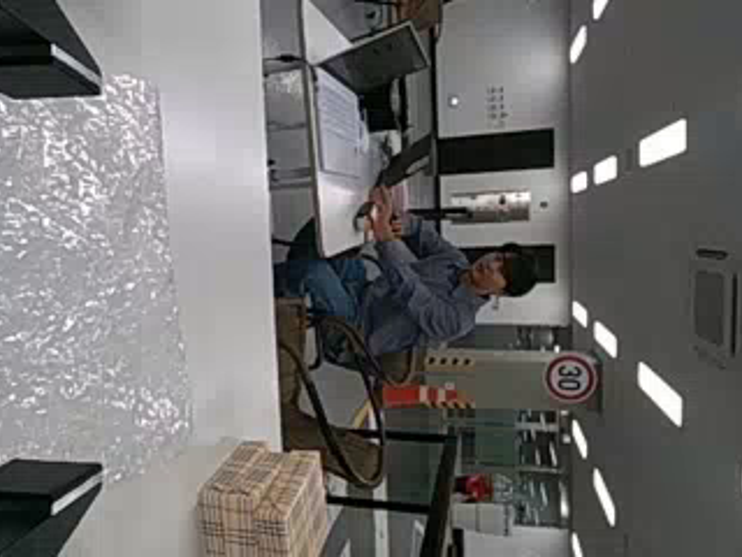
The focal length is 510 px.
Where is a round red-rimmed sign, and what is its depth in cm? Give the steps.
Pixel: (569, 377)
Opposite edges: (546, 379), (597, 379)
Span in the image = 597 - 546 = 51 px
Actual span ≈ 44.6 cm
Distance = focal length * actual span / span in the image = 510 * 44.6 / 51 = 446.0 cm
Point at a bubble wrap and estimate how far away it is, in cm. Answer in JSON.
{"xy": [63, 388], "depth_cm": 27.7}
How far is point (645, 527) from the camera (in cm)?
546.3
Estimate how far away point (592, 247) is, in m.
7.964
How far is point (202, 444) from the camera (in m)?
0.489
